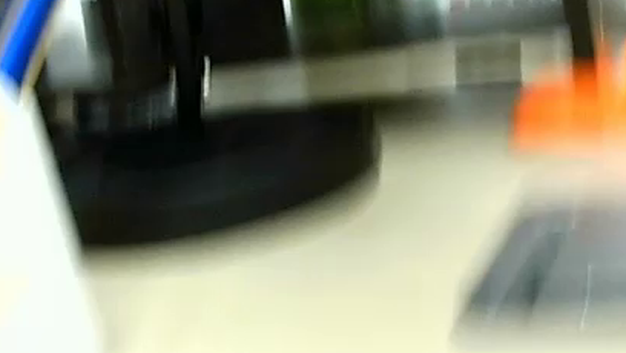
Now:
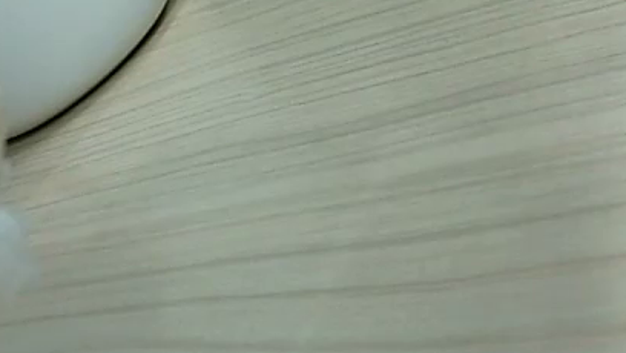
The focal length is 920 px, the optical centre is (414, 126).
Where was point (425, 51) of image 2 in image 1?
out of view
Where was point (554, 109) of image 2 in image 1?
out of view
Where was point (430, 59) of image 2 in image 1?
out of view
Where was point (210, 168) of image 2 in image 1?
out of view
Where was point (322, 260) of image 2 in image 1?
out of view
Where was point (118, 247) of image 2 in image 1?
out of view
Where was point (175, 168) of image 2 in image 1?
out of view
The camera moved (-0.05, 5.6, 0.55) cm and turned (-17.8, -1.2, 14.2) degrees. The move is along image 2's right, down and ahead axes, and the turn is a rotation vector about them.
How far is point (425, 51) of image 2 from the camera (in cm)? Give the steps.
Match in image 1: out of view, so can't triangulate
Depth by eye ≈ 14.4 cm
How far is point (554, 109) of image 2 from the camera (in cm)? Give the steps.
Match in image 1: out of view, so can't triangulate
Depth by eye ≈ 11.7 cm
